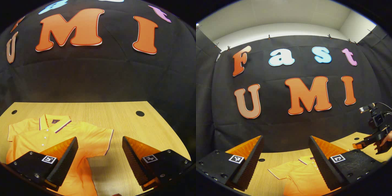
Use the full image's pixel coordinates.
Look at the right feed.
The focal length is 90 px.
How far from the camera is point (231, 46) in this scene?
0.75 m

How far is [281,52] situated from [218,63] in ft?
2.60

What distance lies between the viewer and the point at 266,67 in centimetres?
70.3

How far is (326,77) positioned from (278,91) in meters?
0.46

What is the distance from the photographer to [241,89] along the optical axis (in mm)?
663

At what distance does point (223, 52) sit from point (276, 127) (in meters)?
1.22

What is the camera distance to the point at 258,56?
2.337ft

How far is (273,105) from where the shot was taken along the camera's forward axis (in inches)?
26.35

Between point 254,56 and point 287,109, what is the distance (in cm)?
66.7

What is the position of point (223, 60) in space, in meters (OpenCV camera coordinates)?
(-0.824, -0.524, 0.693)

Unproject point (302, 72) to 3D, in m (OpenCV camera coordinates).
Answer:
(0.078, -0.256, 0.734)

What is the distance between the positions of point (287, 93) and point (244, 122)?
473 mm

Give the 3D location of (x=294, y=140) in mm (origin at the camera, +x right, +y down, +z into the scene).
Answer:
(15, 404, 656)

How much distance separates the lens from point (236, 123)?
617 mm

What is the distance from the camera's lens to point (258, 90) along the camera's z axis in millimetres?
672

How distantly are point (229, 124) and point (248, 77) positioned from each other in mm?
526

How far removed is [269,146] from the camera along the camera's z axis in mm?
624

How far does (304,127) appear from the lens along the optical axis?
0.68 m
